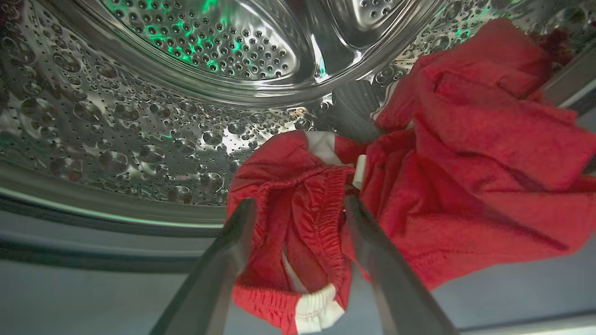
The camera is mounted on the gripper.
Calculate the distance from the spot at (x=397, y=50) to the spot at (x=276, y=21). Report lengths in centimetres. roughly 16.3 cm
Give the depth of the spot at (x=351, y=22) relative to the camera. Report lengths in centimetres. Looks like 28.7 cm.
Quick one: depth of the spot at (x=397, y=50), in centimetres? Around 30.1 cm.
Depth to the spot at (x=276, y=21), please. Report lengths in centimetres. About 28.1 cm from the camera.
what depth is the spot at (x=391, y=37) at
Report lengths in centimetres. It's roughly 29.6 cm from the lens.
Estimate depth: the spot at (x=357, y=38). Report lengths in centimetres. The spot at (x=357, y=38) sits about 30.2 cm away.
